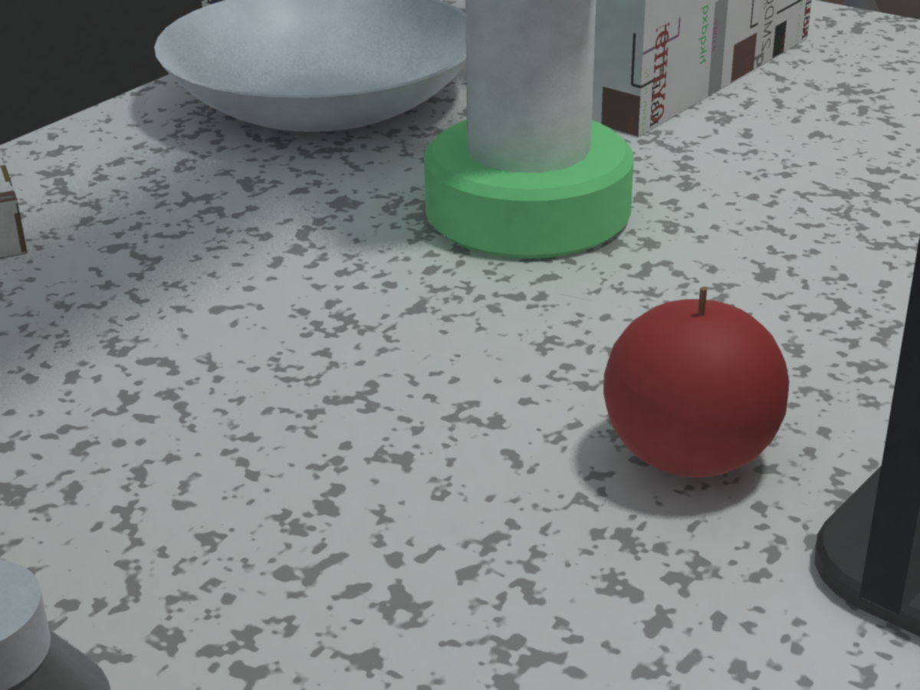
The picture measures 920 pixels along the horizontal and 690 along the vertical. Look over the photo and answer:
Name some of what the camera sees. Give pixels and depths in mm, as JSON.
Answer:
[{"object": "bowl", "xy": [315, 59], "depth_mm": 878}]

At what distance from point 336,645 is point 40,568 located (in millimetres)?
108

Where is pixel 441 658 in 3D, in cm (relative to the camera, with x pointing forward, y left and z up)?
(45.0, 0.6, -9.6)

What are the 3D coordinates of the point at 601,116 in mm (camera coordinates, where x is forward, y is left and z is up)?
(796, -77, 124)

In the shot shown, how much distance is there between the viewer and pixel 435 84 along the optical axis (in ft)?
2.54

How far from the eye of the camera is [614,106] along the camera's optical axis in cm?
78.8

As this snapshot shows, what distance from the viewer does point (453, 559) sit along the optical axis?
0.49 meters

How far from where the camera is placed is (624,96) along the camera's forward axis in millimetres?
781

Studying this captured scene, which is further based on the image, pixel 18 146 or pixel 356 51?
pixel 356 51

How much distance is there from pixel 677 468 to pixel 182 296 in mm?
249

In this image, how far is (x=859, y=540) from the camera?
1.574ft

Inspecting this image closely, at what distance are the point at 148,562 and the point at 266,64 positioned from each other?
0.45m

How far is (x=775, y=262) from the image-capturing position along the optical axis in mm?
665

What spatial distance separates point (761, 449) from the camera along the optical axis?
0.51 meters

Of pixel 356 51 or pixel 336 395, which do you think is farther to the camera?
pixel 356 51

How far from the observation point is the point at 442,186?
0.67 m

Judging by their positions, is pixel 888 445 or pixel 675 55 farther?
pixel 675 55

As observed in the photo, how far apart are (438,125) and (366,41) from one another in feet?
0.35
